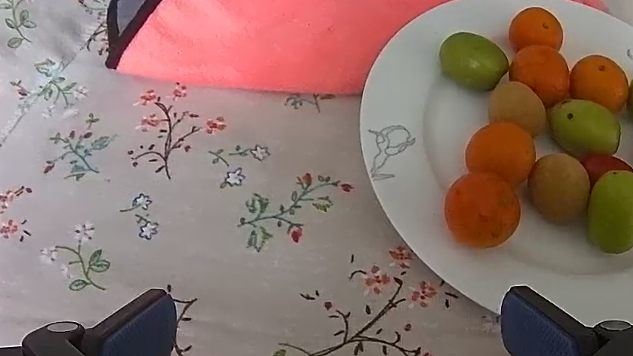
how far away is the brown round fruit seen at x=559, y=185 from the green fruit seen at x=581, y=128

3.8 centimeters

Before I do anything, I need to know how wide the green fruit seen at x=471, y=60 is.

3.4 centimeters

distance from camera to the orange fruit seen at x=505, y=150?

23.8 centimeters

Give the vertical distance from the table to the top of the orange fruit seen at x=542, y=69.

3.2 centimeters

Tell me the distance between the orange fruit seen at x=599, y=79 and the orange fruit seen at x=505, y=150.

7.4 centimeters

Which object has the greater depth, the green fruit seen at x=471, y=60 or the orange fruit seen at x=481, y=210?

the green fruit

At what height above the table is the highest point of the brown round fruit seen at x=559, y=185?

3.0 centimeters

